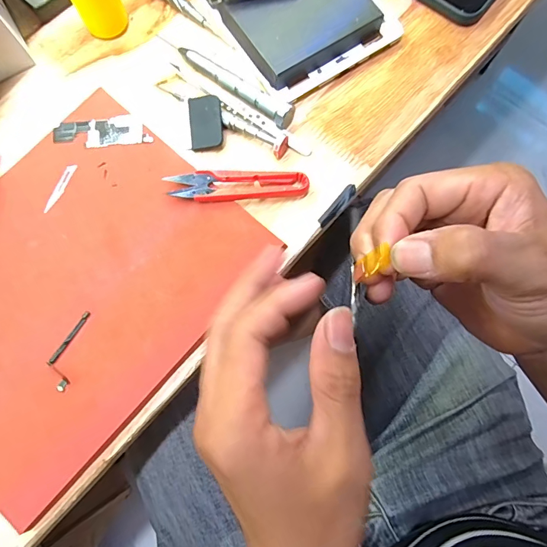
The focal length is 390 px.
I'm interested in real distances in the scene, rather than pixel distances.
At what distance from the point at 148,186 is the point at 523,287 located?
0.804 feet

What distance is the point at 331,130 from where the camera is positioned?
307mm

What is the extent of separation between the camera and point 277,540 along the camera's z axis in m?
0.166

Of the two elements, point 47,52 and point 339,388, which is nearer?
point 339,388

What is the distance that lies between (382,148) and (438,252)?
17.0 centimetres

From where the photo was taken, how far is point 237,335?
6.56 inches

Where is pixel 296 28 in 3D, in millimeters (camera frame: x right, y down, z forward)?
(17, -187, 301)

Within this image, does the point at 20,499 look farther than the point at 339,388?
Yes

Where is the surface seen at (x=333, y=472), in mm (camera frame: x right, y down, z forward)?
(23, 78, 153)

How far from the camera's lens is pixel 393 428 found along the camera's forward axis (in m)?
0.419

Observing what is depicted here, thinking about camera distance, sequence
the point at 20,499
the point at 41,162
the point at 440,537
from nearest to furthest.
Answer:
the point at 20,499 → the point at 41,162 → the point at 440,537

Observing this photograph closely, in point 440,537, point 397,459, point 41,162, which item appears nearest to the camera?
point 41,162

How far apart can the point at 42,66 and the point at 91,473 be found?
1.029 feet

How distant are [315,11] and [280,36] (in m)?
0.037

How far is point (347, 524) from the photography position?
15.9 centimetres

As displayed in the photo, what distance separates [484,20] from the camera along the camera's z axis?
0.328 metres

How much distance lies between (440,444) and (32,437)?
34.7 centimetres

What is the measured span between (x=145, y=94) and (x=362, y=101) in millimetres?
172

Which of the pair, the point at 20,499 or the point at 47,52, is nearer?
the point at 20,499

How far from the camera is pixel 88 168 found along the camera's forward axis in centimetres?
29.3

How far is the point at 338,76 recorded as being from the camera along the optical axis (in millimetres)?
314

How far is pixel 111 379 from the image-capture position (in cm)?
26.0

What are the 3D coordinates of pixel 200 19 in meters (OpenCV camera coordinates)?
(-0.060, -0.208, 0.323)
